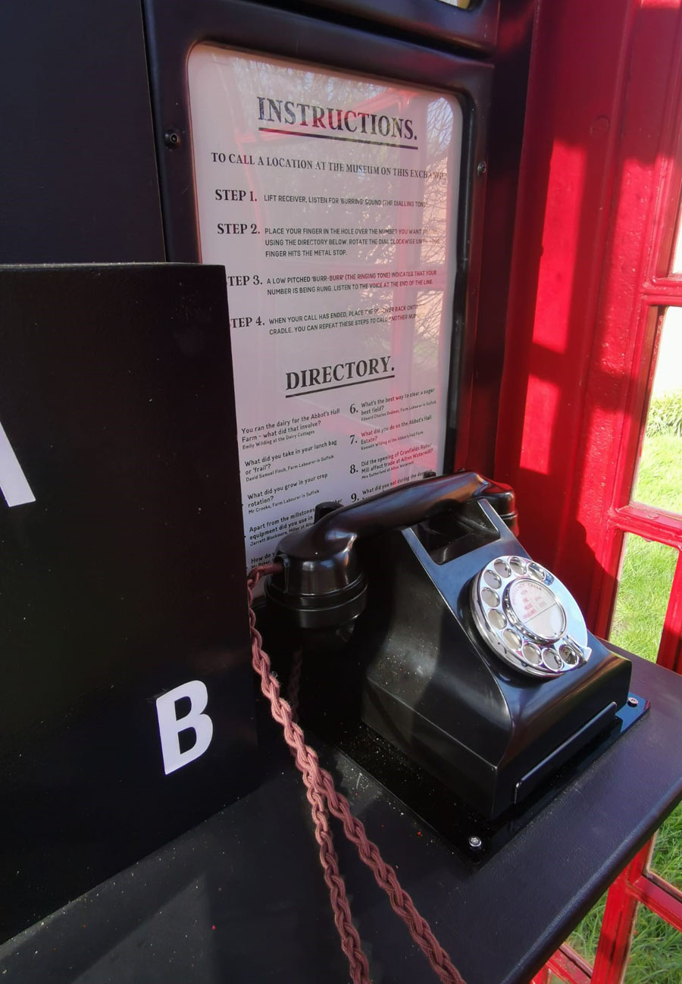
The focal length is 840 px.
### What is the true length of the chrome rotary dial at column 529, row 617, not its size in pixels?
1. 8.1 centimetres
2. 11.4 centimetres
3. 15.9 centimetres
1

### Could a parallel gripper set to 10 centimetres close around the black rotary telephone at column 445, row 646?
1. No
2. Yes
1

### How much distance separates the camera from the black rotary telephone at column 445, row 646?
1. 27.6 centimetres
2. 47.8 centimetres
2

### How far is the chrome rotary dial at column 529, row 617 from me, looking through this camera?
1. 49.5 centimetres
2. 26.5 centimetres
1

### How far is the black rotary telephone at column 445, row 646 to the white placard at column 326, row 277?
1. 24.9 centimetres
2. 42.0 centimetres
1

